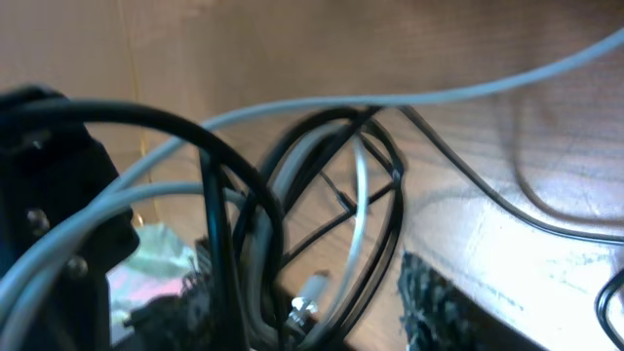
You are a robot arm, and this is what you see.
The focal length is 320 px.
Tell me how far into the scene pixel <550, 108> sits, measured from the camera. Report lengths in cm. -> about 16.0 cm
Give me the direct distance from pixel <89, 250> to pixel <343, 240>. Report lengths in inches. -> about 8.9 in
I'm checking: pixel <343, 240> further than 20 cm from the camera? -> yes
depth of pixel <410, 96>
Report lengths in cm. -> about 21.5 cm
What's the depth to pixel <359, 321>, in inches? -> about 11.9 in
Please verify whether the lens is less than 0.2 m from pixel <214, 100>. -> no
